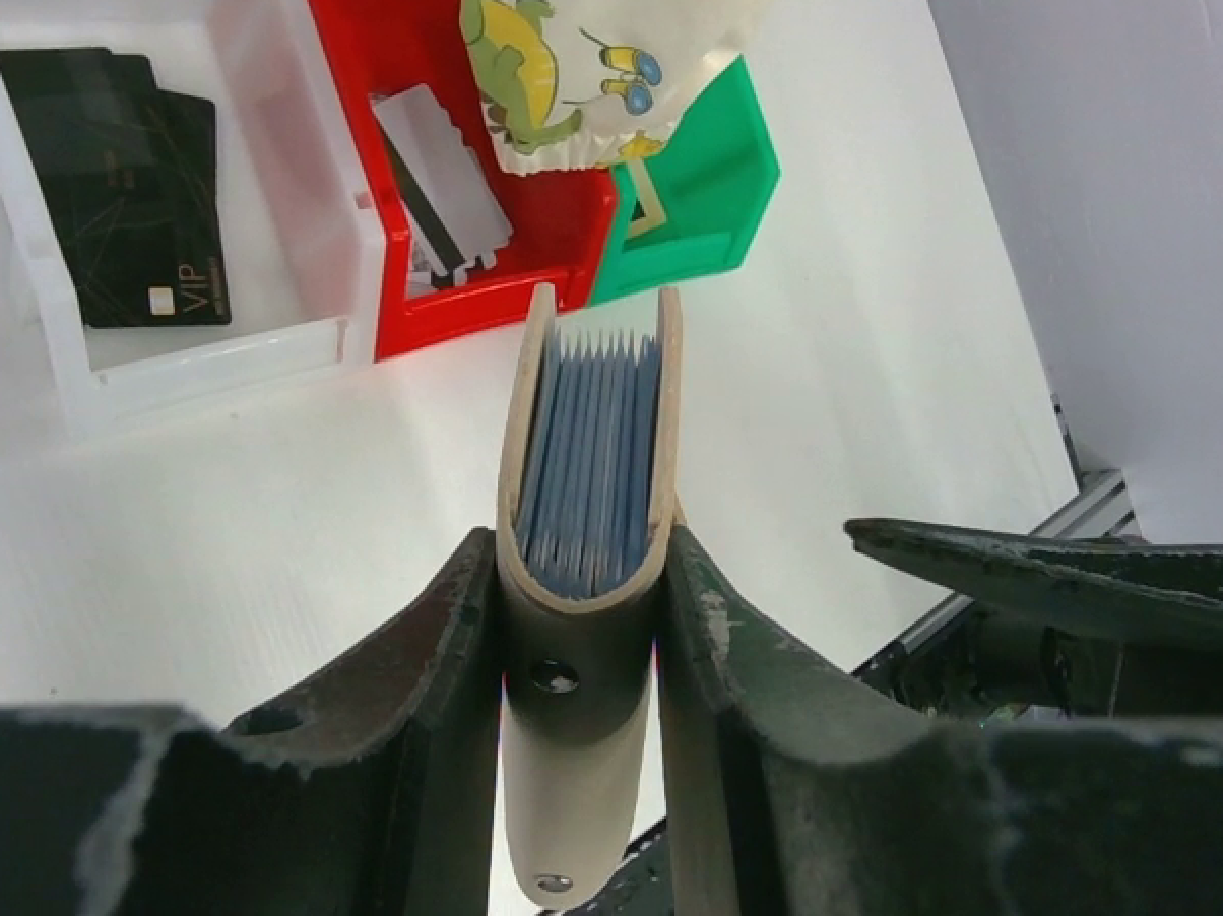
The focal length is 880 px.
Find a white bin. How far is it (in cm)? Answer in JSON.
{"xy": [194, 3], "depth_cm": 37.1}
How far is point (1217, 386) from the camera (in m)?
0.748
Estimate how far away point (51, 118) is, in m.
0.339
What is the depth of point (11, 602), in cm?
31.5
